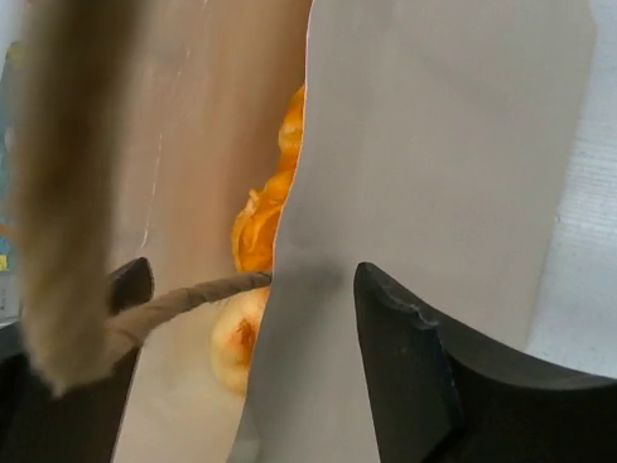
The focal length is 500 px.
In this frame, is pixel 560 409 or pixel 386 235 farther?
pixel 386 235

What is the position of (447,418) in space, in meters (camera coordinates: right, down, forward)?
(0.020, 0.027, 0.074)

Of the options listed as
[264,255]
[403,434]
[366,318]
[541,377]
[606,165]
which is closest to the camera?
[541,377]

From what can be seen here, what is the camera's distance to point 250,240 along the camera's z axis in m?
0.237

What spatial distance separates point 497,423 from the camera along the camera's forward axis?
5.8 cm

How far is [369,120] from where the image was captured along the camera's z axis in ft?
0.528

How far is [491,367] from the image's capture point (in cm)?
7.5

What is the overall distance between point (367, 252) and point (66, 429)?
10.9cm

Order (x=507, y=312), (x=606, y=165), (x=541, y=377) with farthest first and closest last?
(x=606, y=165), (x=507, y=312), (x=541, y=377)

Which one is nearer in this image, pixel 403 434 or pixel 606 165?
pixel 403 434

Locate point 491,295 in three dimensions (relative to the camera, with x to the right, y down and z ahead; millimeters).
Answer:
(103, 36, 288)

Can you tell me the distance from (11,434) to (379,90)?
137 mm

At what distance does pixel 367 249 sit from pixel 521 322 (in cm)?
22.6

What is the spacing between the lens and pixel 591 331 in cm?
34.9

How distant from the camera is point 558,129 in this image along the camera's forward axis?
323 millimetres

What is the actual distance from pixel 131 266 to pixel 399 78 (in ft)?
0.352

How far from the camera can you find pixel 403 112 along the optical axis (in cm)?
17.6

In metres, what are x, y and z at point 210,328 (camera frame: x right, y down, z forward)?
(-0.052, 0.051, 0.259)

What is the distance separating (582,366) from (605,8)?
0.803ft

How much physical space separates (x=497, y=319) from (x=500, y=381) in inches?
10.31

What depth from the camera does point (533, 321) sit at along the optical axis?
36.6cm

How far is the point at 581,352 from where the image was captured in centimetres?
35.2

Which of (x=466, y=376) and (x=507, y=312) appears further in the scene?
(x=507, y=312)
